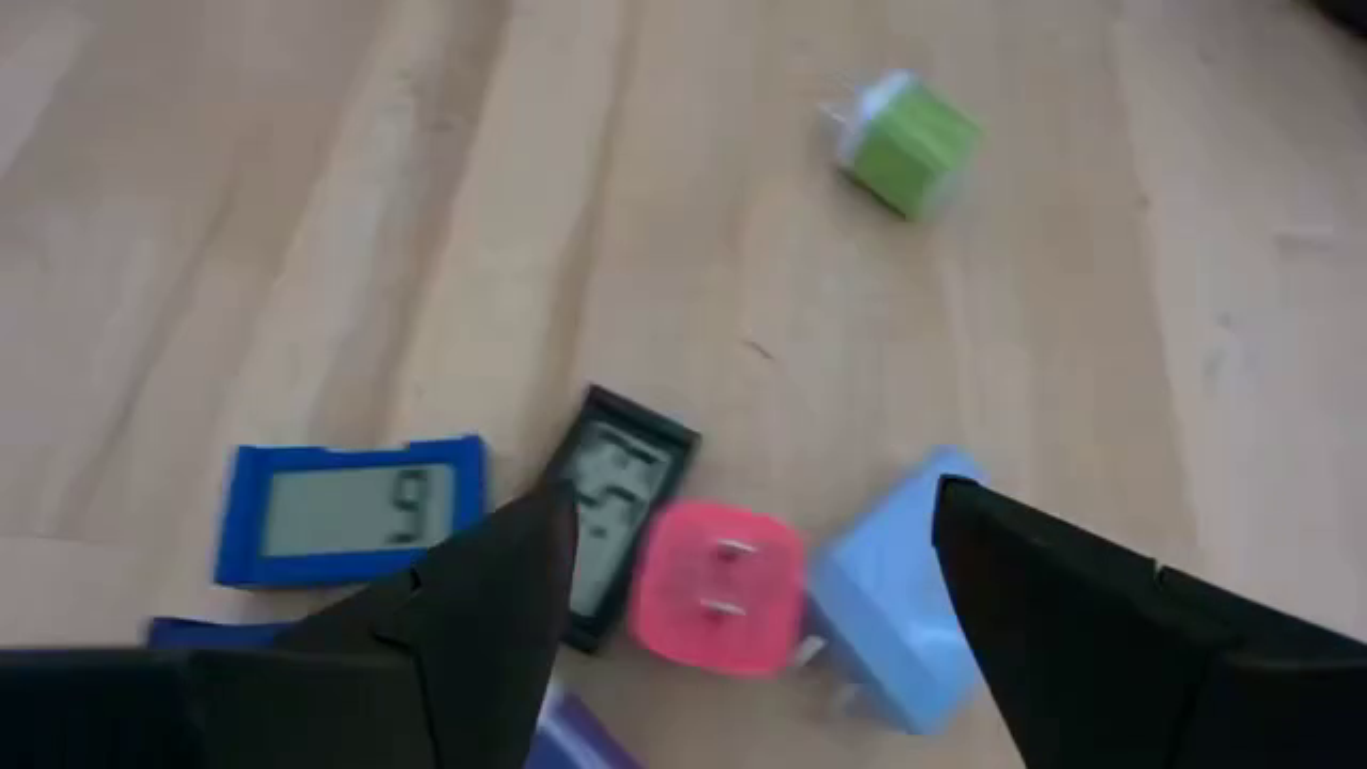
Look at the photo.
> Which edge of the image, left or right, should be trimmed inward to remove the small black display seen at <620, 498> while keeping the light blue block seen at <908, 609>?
Left.
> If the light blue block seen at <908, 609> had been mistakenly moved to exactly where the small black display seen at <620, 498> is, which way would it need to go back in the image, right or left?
Right.
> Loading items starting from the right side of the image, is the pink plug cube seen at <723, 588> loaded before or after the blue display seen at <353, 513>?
Before.
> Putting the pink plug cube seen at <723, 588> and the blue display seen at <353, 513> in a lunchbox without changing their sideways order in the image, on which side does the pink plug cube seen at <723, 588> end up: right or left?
Right.
